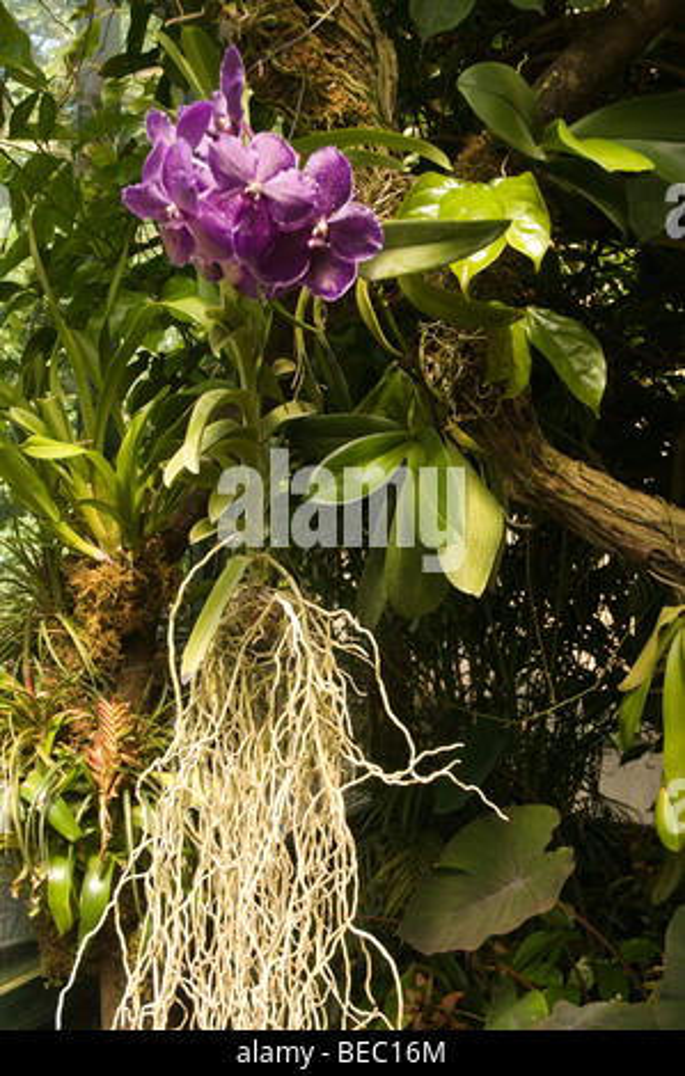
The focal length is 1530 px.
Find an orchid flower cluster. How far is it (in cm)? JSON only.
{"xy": [250, 200], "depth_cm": 144.2}
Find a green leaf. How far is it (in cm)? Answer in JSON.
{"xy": [489, 882], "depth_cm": 196.7}
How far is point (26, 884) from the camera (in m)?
1.833
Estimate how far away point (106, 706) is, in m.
1.854
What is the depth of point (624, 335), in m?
2.322
